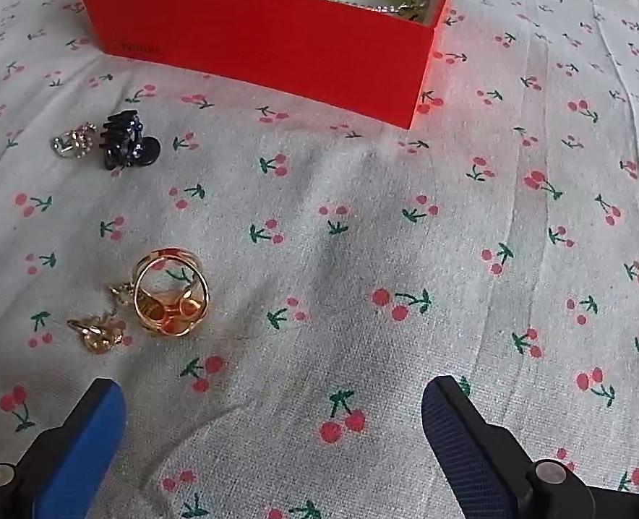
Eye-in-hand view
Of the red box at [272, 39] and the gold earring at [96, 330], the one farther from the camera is the red box.
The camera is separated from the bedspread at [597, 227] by 16 centimetres.
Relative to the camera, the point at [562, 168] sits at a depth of 18 centimetres.
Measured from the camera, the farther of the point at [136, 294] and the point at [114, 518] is the point at [136, 294].
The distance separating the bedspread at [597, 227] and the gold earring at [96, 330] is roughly 20 centimetres.
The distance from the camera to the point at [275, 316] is 14 centimetres.
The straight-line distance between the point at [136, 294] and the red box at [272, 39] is 12 centimetres.
